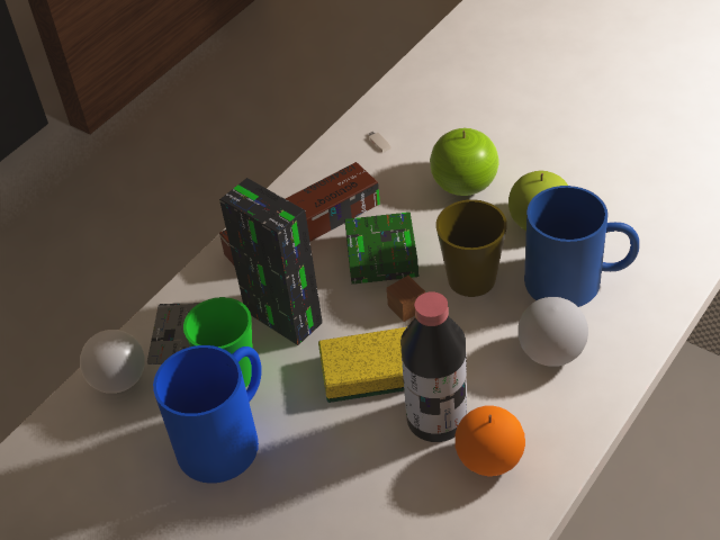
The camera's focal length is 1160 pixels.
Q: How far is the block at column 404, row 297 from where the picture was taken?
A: 1.25 metres
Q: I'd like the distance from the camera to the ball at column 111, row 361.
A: 1.18 metres
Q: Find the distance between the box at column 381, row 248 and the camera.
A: 1.30 metres
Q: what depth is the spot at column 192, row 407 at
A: 1.18 metres
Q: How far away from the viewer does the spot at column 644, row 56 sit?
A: 1.55 metres
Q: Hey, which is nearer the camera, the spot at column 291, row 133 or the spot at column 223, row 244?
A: the spot at column 223, row 244
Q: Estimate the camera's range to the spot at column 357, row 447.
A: 1.16 metres
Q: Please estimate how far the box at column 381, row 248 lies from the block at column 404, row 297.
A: 0.08 metres
